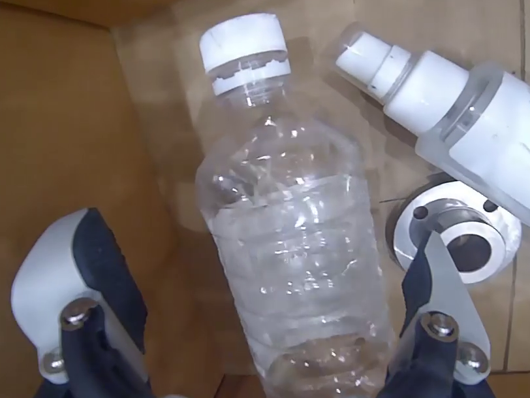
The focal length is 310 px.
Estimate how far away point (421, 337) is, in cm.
7.9
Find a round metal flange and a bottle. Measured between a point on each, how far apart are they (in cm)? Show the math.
Round metal flange: at (482, 236), depth ≈ 14.8 cm
Bottle: at (522, 129), depth ≈ 11.2 cm
Difference across the image ≈ 4.3 cm
Depth difference = 14.8 - 11.2 = 3.6 cm
Distance = √(difference across the image² + depth difference²) = √(4.3² + 3.6²) = 5.6 cm
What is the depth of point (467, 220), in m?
0.147
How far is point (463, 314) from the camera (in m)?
0.087
